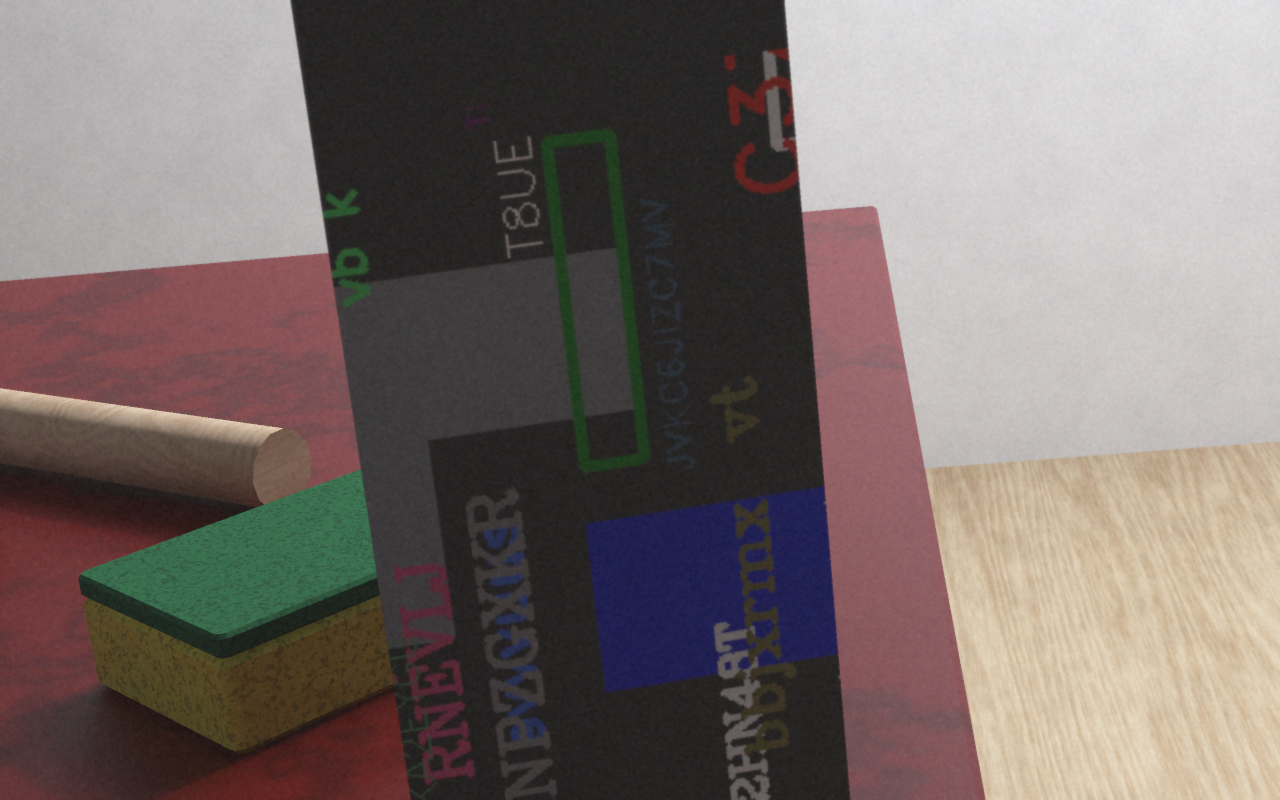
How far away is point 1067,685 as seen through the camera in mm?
2268

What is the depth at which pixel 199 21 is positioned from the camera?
2.792 metres

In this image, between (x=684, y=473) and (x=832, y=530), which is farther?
(x=832, y=530)

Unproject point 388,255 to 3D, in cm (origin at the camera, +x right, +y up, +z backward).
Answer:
(-3.1, 1.8, -26.9)

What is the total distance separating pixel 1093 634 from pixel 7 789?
78.33 inches

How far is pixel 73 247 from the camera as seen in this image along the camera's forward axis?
2896 millimetres

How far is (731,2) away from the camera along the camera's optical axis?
0.267 meters

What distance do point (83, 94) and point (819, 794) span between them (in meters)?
2.675

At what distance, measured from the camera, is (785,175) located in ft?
0.901

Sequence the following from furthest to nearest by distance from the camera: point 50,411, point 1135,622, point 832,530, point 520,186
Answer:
point 1135,622
point 50,411
point 832,530
point 520,186

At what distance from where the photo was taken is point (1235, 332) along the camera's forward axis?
2.838m

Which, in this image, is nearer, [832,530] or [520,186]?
[520,186]

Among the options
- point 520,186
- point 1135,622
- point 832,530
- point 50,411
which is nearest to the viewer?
point 520,186

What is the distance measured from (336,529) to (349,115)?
0.977 feet

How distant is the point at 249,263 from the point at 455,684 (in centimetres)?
70.8

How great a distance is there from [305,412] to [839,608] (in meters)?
0.266

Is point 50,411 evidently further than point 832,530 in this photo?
Yes

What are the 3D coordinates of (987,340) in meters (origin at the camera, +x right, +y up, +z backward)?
(0.453, 0.078, -2.861)

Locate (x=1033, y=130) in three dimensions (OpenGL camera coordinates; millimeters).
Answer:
(497, 340, -2772)

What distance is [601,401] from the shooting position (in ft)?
0.916

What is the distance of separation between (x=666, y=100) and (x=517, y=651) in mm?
74

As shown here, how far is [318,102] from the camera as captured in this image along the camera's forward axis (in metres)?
0.262

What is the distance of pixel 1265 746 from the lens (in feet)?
6.894
